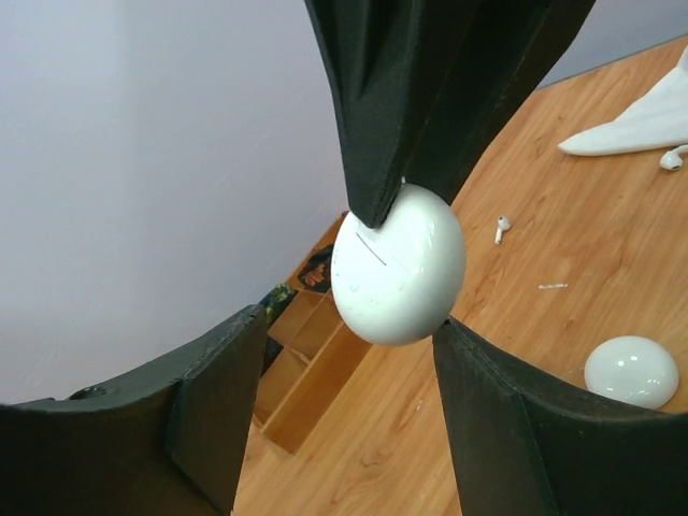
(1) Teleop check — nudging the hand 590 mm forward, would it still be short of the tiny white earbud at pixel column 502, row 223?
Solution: No
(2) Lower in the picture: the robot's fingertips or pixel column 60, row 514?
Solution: Pixel column 60, row 514
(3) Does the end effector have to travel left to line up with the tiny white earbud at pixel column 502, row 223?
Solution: No
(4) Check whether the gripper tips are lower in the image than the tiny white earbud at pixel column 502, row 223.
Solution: Yes
